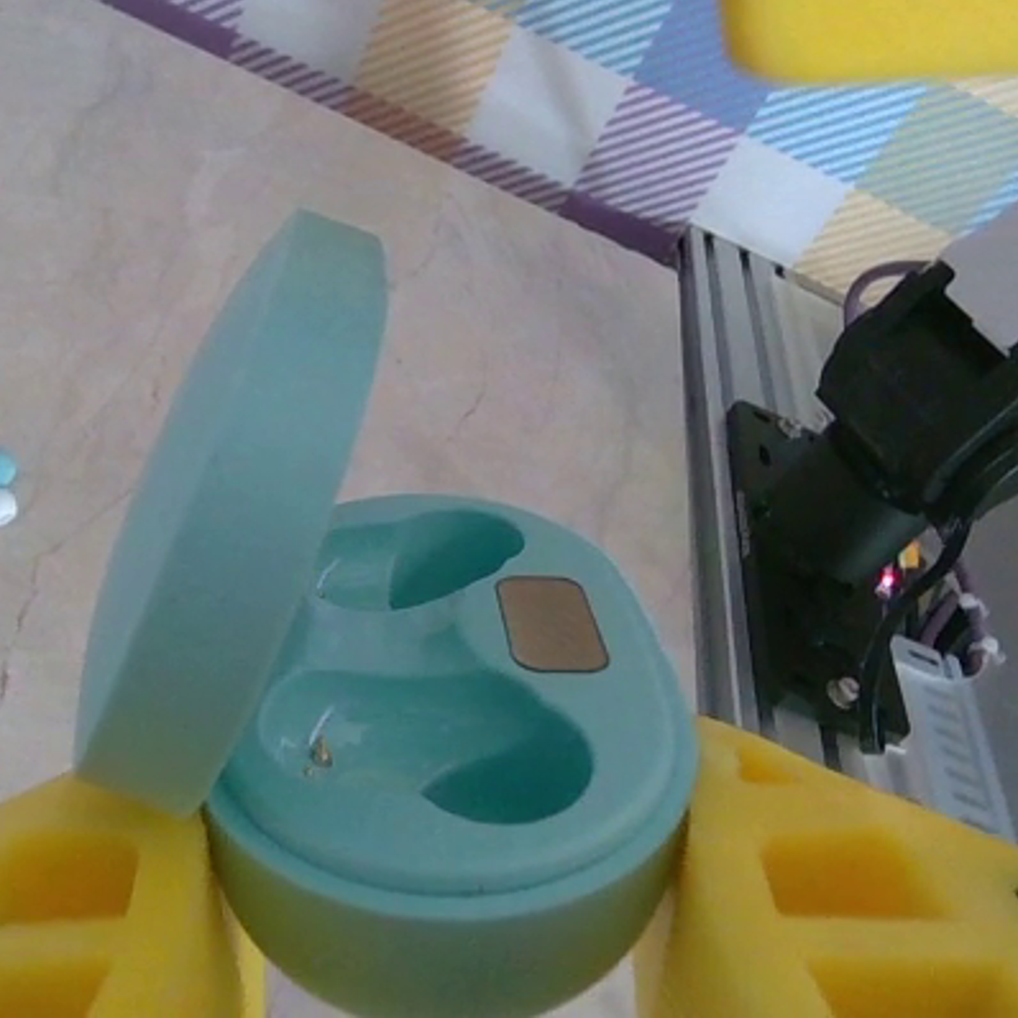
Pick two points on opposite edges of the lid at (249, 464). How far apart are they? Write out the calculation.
Physical size ≈ 4.2 cm
Endpoints: (124, 791), (342, 225)
Size in the image = √((342 − 124)² + (791 − 225)²) = 607 px
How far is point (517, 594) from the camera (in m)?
0.09
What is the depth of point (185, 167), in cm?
52.7
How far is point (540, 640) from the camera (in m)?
0.09
